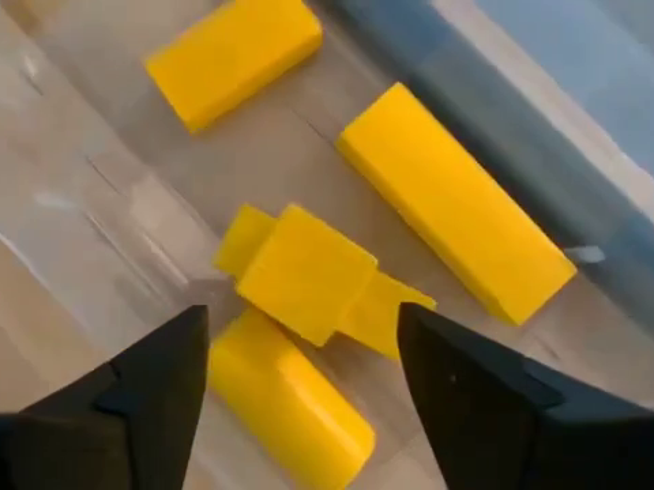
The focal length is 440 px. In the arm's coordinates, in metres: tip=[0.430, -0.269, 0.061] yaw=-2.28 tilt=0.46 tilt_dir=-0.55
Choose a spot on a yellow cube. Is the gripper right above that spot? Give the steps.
Yellow cube: at (305, 274)
Where the gripper would land: (306, 314)
Gap right in the image ≈ 0.000 m
Gap up in the image ≈ 0.012 m
Image right, in the arm's axes = (cos(yaw), sin(yaw)) = (cos(-2.28), sin(-2.28)) = (-0.651, -0.759)
Image up, in the arm's axes = (-sin(yaw), cos(yaw)) = (0.759, -0.651)
Move = gap right × image right + gap up × image up = 0.000 × (-0.651, -0.759) + 0.012 × (0.759, -0.651) = (0.009, -0.008) m
New position = tip + move = (0.430, -0.269) + (0.009, -0.008) = (0.439, -0.277) m
Distance to move = √(0.009² + (-0.008)²) = 0.012 m
Lined up (within 0.02 m)? 0.012 < 0.02, so yes
